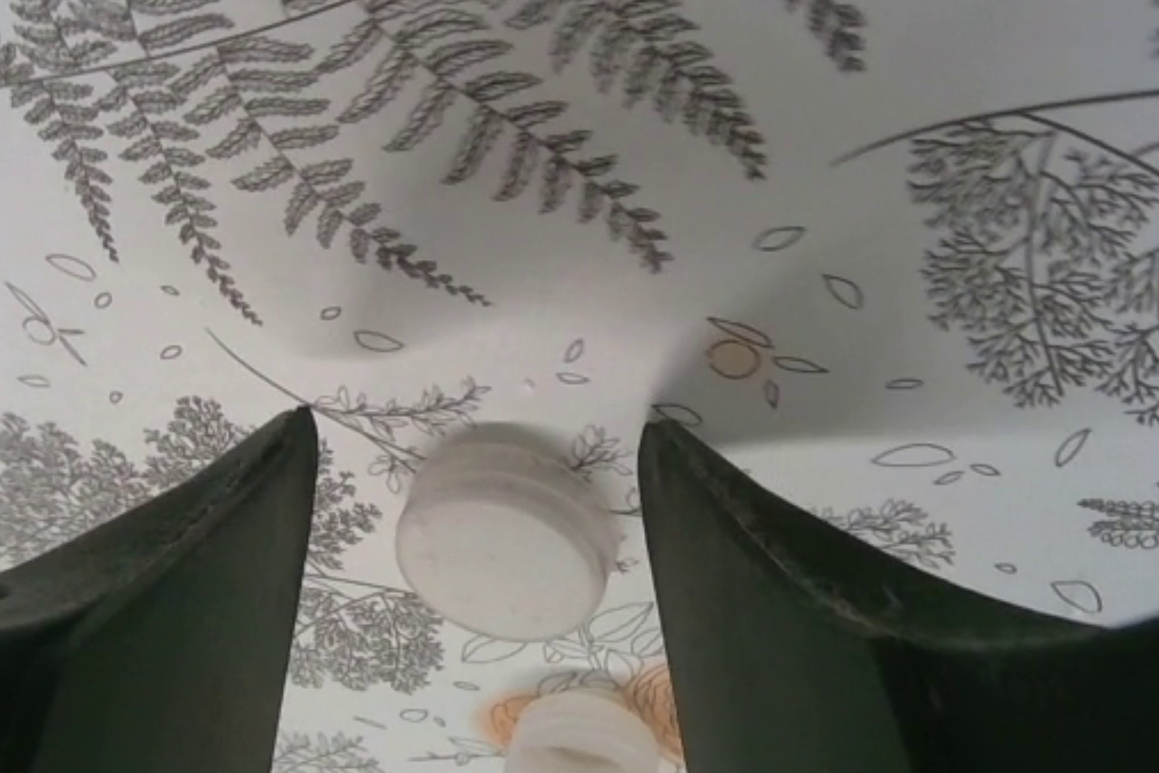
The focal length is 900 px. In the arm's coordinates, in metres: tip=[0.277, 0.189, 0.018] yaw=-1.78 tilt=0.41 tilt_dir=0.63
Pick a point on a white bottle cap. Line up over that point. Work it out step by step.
White bottle cap: at (506, 529)
Where the gripper would land: (490, 405)
Offset right in the image ≈ 0.005 m
Offset up in the image ≈ -0.022 m
Image right, in the arm's axes = (cos(yaw), sin(yaw)) = (cos(-1.78), sin(-1.78)) = (-0.208, -0.978)
Image up, in the arm's axes = (-sin(yaw), cos(yaw)) = (0.978, -0.208)
Move = offset right × image right + offset up × image up = 0.005 × (-0.208, -0.978) + (-0.022) × (0.978, -0.208) = (-0.023, 0.000) m
Goal = tip + move = (0.277, 0.189) + (-0.023, 0.000) = (0.254, 0.189) m
Length of the move = √((-0.023)² + 0.000²) = 0.023 m
Lined up before moving (within 0.02 m)? 0.023 ≥ 0.02, so no
